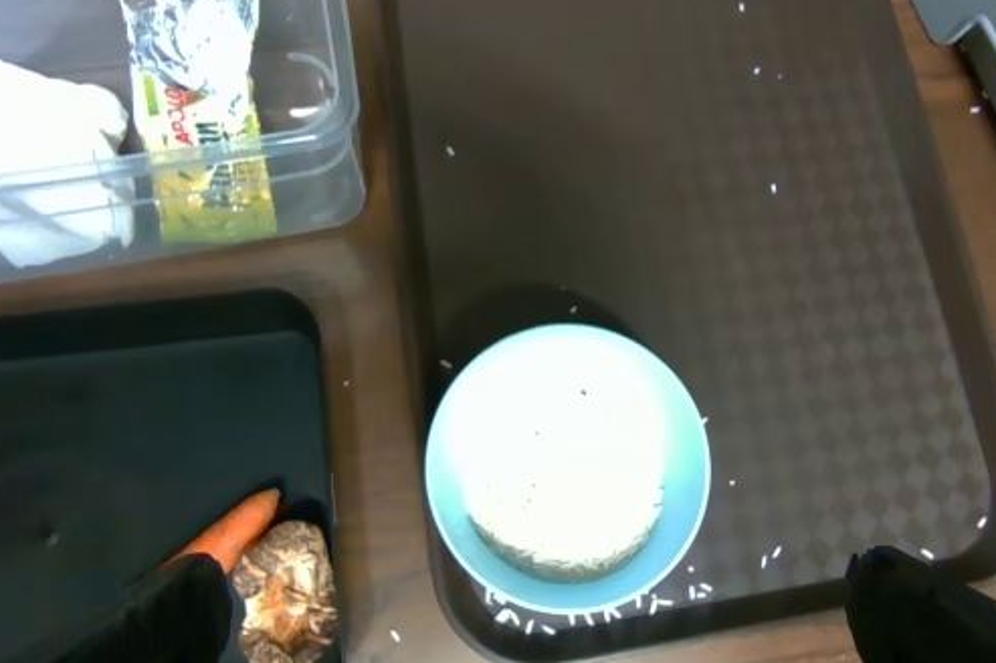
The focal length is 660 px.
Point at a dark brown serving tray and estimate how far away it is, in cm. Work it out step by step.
Location: (671, 182)
Edge pixels: (416, 332), (972, 284)
Span in the image = √((972 − 416)² + (332 − 284)²) = 558 px
Actual span ≈ 30.3 cm
Distance = focal length × actual span / span in the image = 660 × 30.3 / 558 = 35.8 cm
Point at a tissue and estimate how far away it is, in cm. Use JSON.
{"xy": [31, 122], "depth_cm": 31.4}
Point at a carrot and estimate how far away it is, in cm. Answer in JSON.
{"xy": [241, 526], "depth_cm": 28.1}
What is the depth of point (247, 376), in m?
0.31
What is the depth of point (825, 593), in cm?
31.4
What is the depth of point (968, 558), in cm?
32.3
